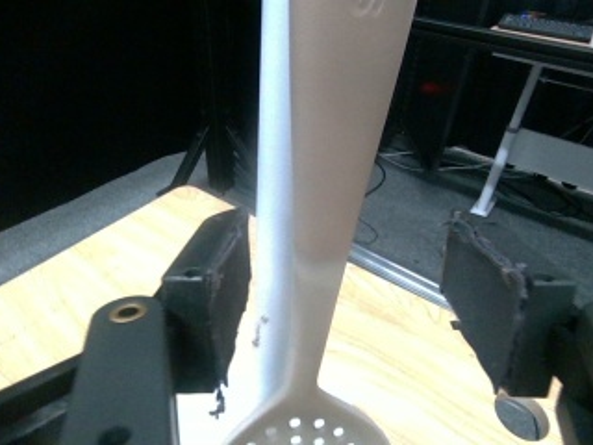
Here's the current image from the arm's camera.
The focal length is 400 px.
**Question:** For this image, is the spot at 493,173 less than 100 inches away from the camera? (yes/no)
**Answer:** yes

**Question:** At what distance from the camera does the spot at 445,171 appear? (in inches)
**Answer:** about 75.0 inches

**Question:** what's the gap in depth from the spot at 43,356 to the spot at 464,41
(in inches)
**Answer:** about 21.1 inches

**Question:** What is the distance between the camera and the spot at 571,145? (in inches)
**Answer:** about 51.8 inches

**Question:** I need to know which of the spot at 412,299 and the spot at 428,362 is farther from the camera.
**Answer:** the spot at 412,299

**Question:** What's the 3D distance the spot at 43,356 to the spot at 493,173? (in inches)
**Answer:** about 60.0 inches

